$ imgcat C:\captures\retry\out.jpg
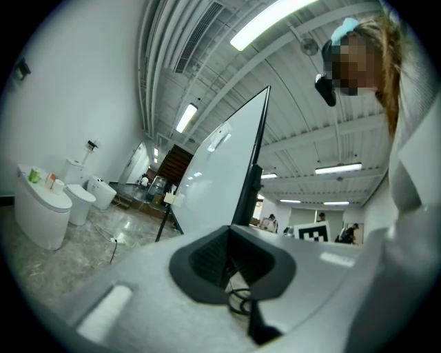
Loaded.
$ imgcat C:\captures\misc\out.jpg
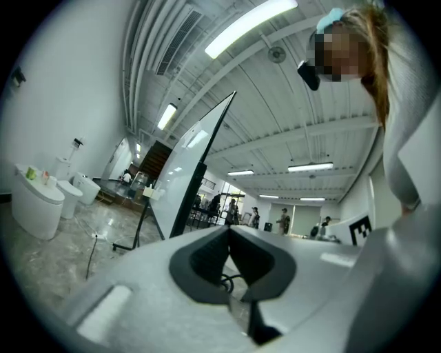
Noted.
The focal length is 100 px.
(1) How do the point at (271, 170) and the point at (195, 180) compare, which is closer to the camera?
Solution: the point at (195, 180)
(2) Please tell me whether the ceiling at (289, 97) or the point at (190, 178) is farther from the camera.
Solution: the ceiling at (289, 97)
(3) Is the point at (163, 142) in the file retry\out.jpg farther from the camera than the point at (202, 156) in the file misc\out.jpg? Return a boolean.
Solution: true
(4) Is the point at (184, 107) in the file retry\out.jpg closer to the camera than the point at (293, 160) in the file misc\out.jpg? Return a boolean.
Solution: true
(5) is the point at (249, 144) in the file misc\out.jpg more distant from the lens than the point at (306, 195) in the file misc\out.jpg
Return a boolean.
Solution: false
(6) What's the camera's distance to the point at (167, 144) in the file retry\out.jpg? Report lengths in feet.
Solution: 13.0 ft
